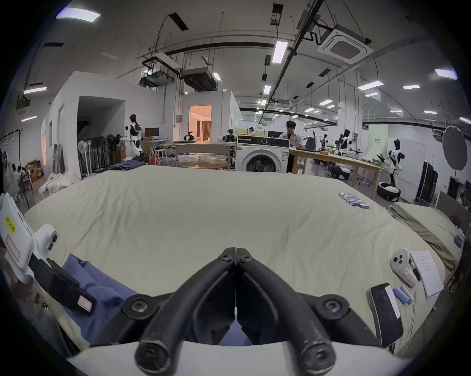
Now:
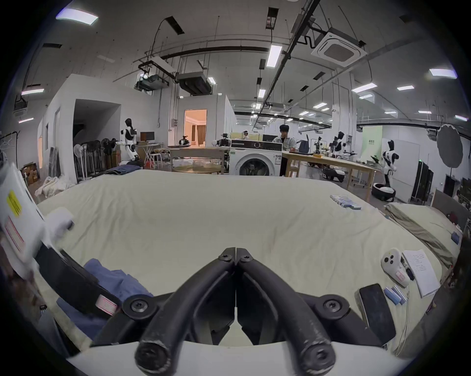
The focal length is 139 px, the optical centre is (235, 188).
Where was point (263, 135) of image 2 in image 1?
[269, 131]
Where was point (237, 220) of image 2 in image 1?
[247, 217]
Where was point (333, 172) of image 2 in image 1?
[338, 170]
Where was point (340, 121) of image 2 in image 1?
[346, 118]
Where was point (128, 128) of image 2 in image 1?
[133, 124]
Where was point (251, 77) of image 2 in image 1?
[257, 73]
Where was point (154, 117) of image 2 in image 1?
[159, 113]
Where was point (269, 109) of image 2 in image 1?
[275, 105]
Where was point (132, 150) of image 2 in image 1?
[137, 145]
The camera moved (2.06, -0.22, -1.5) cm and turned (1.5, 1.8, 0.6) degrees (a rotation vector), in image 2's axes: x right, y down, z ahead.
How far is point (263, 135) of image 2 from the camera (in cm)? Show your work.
Match in image 1: (269, 131)
Lens distortion: small
Corrected for the turn = (269, 131) rotated by (-1.5, -1.8, -0.6) degrees = (264, 135)
Disparity in x = 264 − 263 = 1 px, too small to triangulate
Depth ≈ 777.3 cm
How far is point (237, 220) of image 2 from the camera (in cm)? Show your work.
Match in image 1: (247, 217)
Lens distortion: small
Corrected for the turn = (247, 217) rotated by (-1.5, -1.8, -0.6) degrees = (243, 221)
Disparity in x = 243 − 237 = 6 px, too small to triangulate
Depth ≈ 46.1 cm
